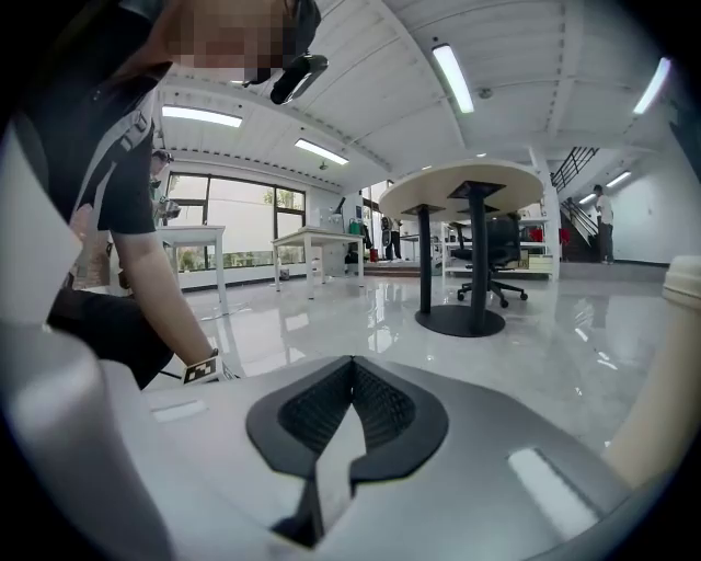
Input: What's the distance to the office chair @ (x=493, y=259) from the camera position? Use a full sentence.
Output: The office chair @ (x=493, y=259) has a depth from the camera of 3.5 feet.
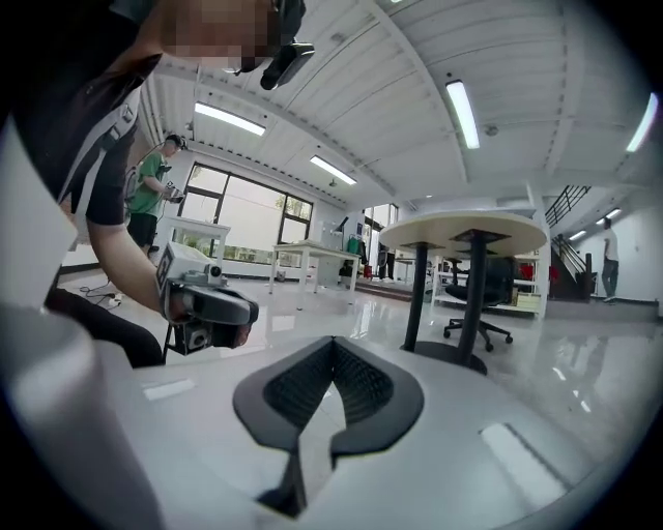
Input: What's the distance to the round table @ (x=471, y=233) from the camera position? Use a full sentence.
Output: The round table @ (x=471, y=233) has a depth from the camera of 1.8 feet.
